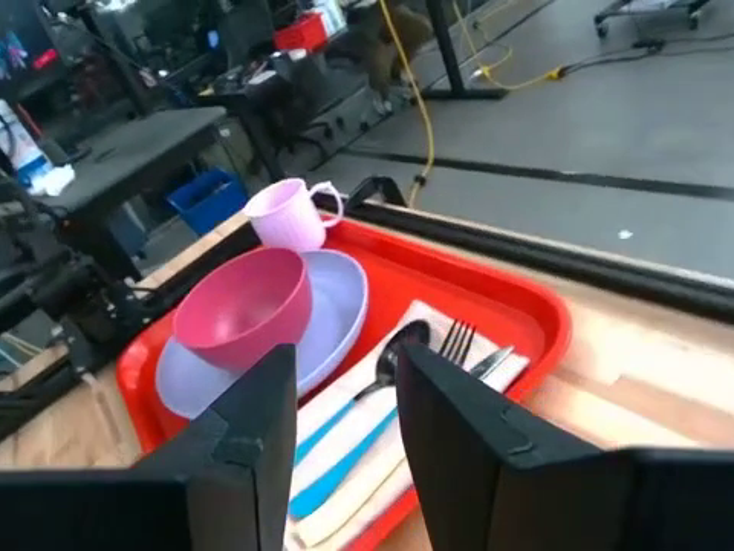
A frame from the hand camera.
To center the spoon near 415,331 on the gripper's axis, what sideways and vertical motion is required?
right: 9.2 cm, then down: 14.4 cm

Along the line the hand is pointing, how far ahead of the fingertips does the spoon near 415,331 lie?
29.8 cm

